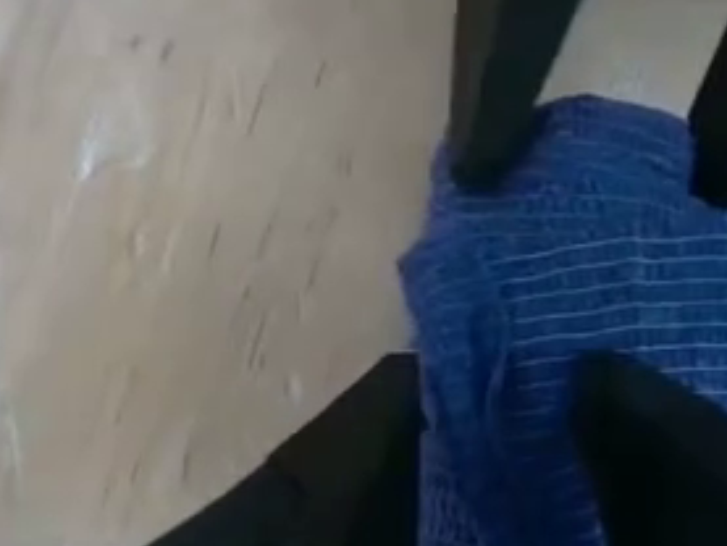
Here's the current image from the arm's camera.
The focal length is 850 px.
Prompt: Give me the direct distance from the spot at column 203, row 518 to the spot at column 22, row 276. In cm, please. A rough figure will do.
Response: They're about 7 cm apart.

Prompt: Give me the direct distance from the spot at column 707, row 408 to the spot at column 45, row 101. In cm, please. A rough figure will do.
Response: They're about 10 cm apart.

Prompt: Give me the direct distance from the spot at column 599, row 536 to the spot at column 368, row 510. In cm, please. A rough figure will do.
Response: They're about 4 cm apart.

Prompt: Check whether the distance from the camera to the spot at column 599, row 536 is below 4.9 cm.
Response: no

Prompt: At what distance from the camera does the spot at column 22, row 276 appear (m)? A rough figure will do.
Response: It's roughly 0.12 m from the lens.

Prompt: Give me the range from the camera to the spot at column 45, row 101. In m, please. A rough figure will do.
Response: Looks like 0.12 m.

